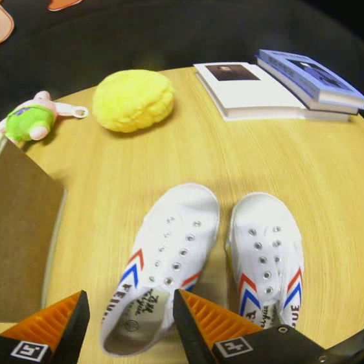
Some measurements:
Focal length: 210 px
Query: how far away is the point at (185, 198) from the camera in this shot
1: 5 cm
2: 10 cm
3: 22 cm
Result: 3
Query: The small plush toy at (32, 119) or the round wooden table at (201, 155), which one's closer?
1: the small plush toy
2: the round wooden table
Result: 2
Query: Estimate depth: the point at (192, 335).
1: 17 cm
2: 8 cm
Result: 2
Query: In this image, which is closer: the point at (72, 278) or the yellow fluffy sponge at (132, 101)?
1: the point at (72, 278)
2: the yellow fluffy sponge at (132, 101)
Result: 1
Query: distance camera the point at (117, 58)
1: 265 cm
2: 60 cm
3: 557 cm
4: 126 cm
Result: 2
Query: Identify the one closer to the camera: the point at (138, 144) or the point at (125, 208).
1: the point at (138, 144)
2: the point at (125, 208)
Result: 2
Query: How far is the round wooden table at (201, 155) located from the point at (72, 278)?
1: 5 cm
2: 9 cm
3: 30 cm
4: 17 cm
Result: 3
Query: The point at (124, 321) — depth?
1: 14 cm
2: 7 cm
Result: 1
